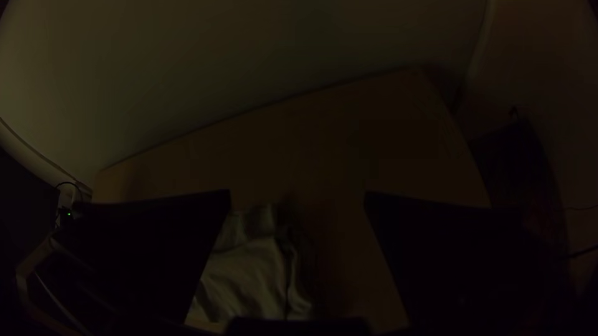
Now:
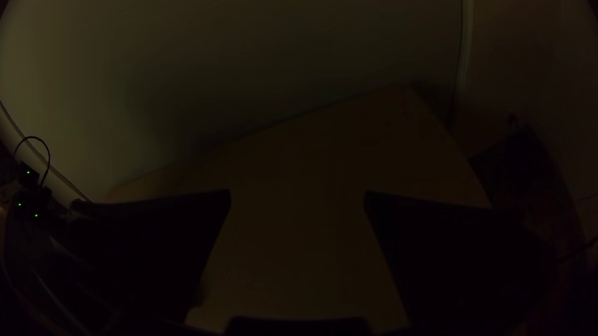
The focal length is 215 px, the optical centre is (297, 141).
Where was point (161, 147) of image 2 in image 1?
[146, 127]
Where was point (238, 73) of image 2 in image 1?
[230, 47]
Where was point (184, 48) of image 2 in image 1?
[165, 20]
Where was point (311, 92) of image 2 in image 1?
[313, 69]
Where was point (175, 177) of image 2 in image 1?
[163, 159]
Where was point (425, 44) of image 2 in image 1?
[443, 28]
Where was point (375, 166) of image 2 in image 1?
[382, 163]
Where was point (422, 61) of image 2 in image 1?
[437, 45]
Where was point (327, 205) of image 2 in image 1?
[328, 204]
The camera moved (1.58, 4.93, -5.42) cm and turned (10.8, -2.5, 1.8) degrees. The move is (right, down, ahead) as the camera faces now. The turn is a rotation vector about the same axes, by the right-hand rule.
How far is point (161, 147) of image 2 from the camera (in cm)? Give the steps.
Match in image 1: (146, 127)
Lens distortion: too large to triangulate
Depth ≈ 55.7 cm
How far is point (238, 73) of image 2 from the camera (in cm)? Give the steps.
Match in image 1: (230, 47)
Lens distortion: too large to triangulate
Depth ≈ 44.2 cm
